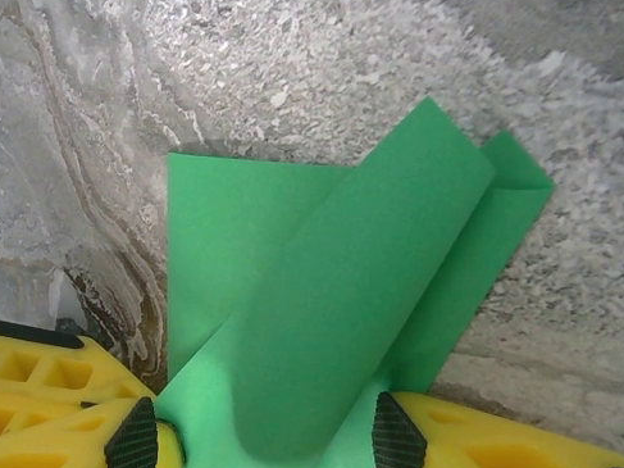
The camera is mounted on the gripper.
L/R offset from the gripper to the green paper near x=303, y=266: right 6 millimeters
fingers-to-green paper near x=303, y=266 vertical offset, tool frame: up 28 millimeters
fingertip approach distance the green paper near x=303, y=266: 7 millimeters
